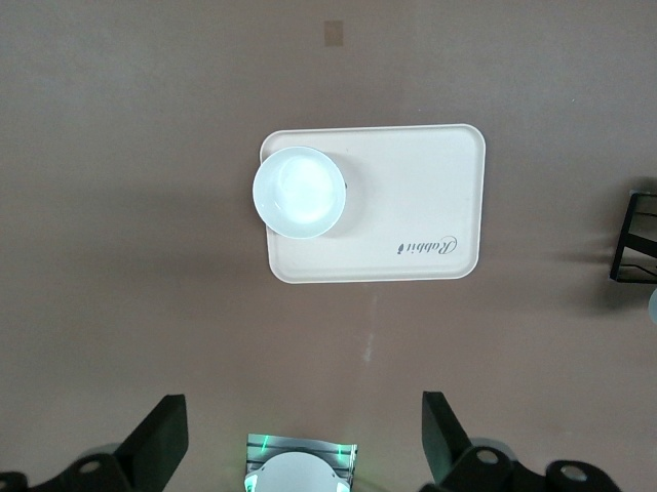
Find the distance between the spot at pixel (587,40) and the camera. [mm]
504 mm
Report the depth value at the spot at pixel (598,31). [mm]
501 mm
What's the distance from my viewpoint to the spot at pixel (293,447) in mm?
691 mm
